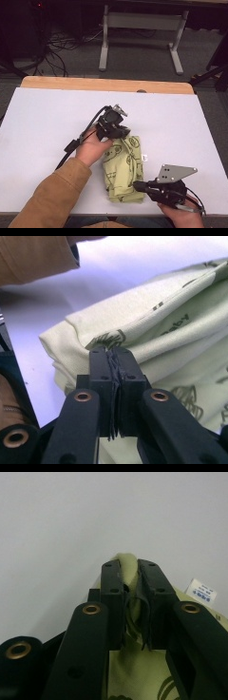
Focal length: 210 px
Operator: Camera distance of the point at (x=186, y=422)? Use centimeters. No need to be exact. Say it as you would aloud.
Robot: Six centimetres
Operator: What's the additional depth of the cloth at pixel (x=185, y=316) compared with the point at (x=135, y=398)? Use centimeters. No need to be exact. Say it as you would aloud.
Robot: Eight centimetres
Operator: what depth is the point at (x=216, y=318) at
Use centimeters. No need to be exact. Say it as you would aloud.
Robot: Sixteen centimetres
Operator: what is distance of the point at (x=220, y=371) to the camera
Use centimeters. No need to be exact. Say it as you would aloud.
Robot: Nineteen centimetres
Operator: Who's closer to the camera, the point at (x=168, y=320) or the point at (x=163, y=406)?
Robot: The point at (x=163, y=406)
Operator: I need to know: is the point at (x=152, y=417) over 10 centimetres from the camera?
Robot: Nope
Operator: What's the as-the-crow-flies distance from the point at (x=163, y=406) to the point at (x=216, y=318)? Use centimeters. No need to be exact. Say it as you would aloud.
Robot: Eleven centimetres
